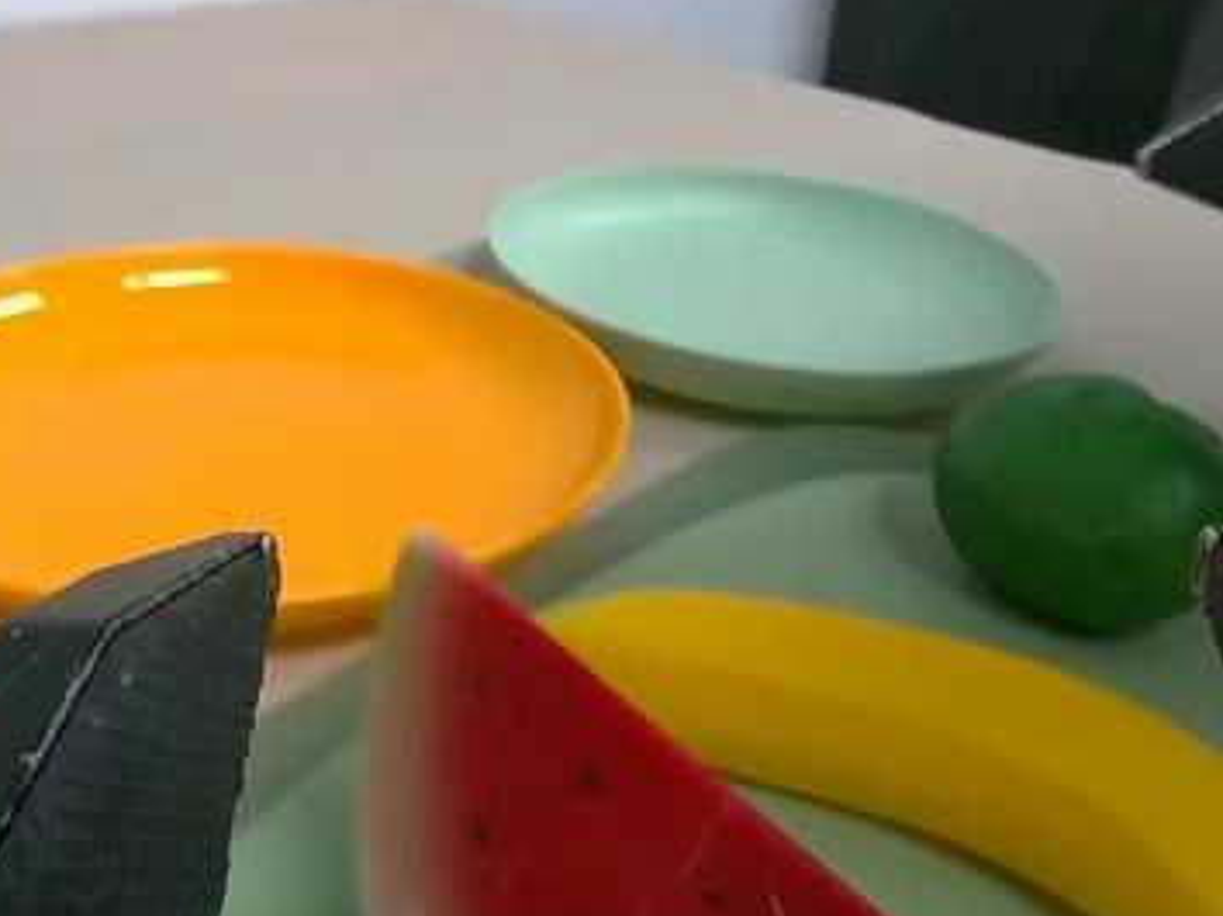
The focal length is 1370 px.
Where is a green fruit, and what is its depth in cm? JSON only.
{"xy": [1083, 489], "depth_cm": 28.9}
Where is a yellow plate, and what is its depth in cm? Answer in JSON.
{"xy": [70, 416], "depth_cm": 35.0}
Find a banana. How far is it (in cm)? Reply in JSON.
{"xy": [969, 744], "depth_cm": 23.3}
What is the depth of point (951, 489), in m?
0.311
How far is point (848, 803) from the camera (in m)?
0.241
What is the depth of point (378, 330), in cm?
41.1
